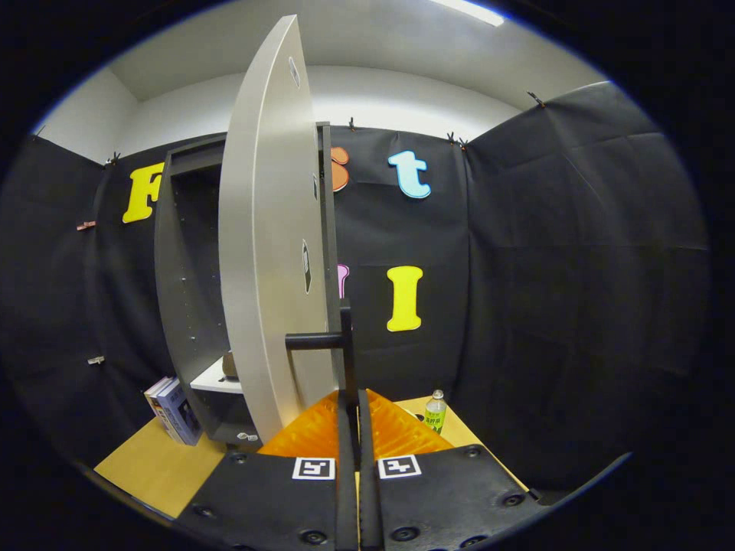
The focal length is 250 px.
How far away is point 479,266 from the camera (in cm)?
106.4

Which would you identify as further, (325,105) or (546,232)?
(325,105)

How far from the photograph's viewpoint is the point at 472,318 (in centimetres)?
109.4

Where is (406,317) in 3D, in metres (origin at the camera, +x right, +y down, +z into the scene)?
(0.163, 0.202, 1.028)

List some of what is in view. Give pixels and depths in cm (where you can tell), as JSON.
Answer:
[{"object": "white shelf", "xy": [218, 379], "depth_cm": 45.7}, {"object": "small clear bottle", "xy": [434, 411]}, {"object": "shoe cabinet door", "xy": [264, 252]}, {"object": "light wooden floor board", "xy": [161, 466]}, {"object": "bright strip light", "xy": [472, 11]}]

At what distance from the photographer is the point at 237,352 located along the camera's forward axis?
0.100m

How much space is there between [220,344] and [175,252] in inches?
13.43

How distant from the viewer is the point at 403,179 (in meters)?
1.010

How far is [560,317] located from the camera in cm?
63.9

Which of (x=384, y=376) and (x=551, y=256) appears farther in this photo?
(x=384, y=376)

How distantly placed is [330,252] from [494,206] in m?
0.856

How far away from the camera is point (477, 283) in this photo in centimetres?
107.7

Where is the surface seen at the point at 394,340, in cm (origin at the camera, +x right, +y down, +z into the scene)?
(11.7, 31.0, 101.8)

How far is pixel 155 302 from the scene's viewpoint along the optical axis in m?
0.716

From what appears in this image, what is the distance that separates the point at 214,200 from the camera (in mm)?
653

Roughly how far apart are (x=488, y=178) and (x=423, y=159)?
31.5 cm

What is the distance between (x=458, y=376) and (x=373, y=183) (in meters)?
1.124

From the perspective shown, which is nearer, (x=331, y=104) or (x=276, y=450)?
(x=276, y=450)
